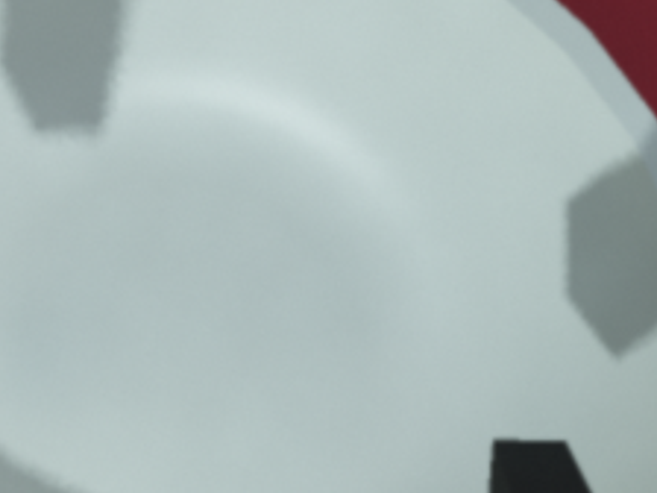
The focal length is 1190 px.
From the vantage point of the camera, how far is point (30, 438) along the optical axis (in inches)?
6.54

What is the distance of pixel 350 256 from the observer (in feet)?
0.52

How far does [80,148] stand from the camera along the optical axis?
15.6 cm

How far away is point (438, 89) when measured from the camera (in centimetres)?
14.2
